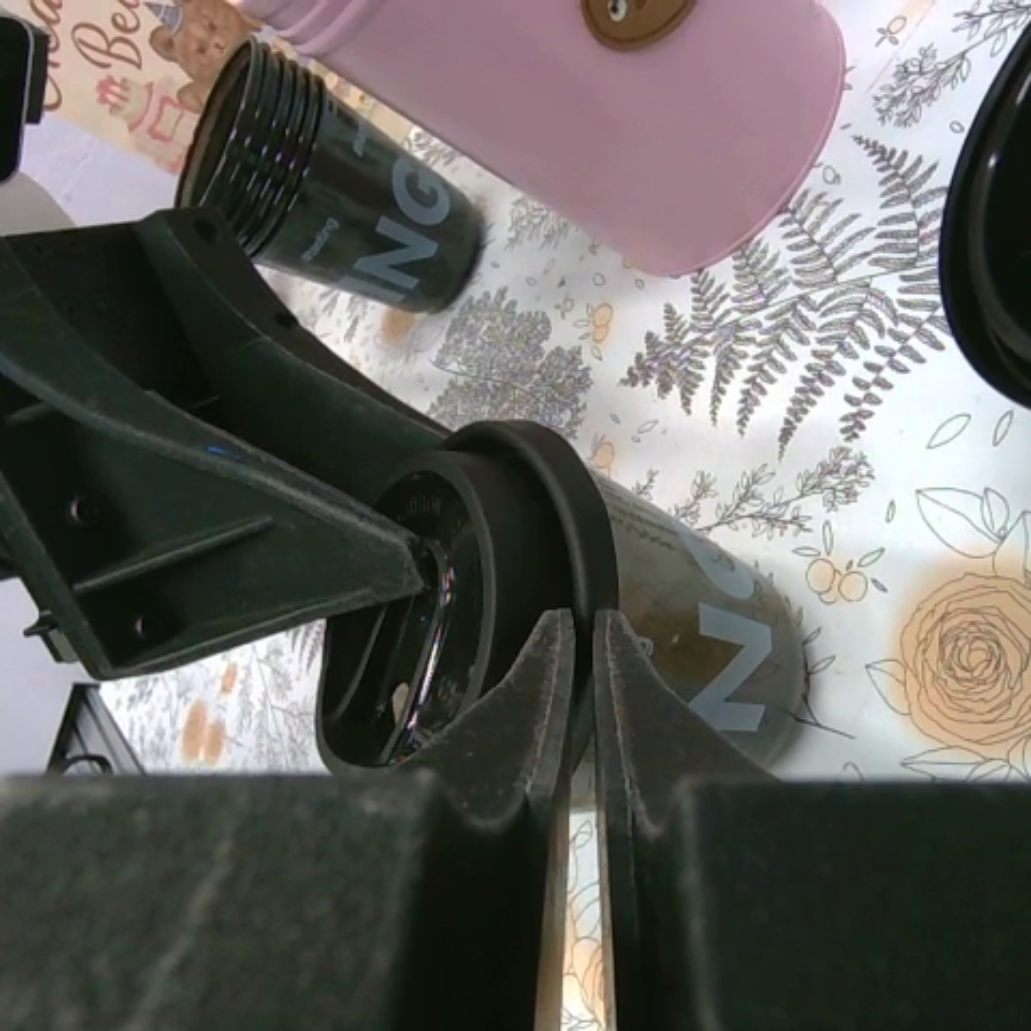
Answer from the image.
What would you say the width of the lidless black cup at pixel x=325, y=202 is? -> 7.3 centimeters
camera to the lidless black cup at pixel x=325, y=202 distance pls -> 35.3 centimeters
